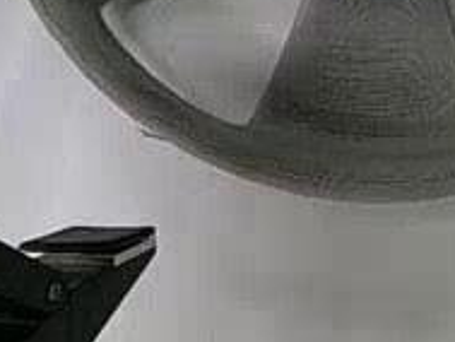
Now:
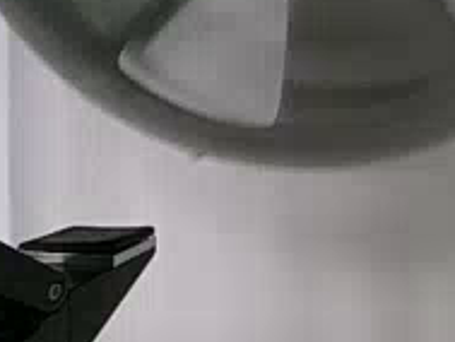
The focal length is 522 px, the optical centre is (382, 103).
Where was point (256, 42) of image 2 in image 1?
[252, 38]
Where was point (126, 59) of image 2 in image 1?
[110, 14]
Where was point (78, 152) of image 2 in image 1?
[18, 95]
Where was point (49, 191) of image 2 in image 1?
out of view
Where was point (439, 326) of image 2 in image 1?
out of view
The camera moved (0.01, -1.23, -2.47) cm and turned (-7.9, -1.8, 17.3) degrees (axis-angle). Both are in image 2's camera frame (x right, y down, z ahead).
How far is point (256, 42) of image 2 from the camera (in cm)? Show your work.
Same point in image 1: (252, 38)
Lens distortion: small
Corrected for the turn = (252, 38) rotated by (7.9, 1.8, -17.3) degrees = (242, 5)
Disparity in y = 5 - 42 = -37 px
Pixels from centre = 5 - 103 = -98 px
Depth = (focal length * move down - pixels from centre * move ahead) / disparity = (522 * (-1.23) - (-98) * (-2.47)) / (-37) = (-642.06 - 242.06) / (-37) = -884.12 / (-37) = 23.9 cm
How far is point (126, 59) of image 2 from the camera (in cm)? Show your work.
Same point in image 1: (110, 14)
Lens distortion: small
Corrected for the turn = (110, 14) rotated by (7.9, 1.8, -17.3) degrees = (100, 25)
Disparity in y = 25 - 59 = -34 px
Pixels from centre = 25 - 103 = -78 px
Depth = (focal length * move down - pixels from centre * move ahead) / disparity = (522 * (-1.23) - (-78) * (-2.47)) / (-34) = (-642.06 - 192.66) / (-34) = -834.72 / (-34) = 24.6 cm
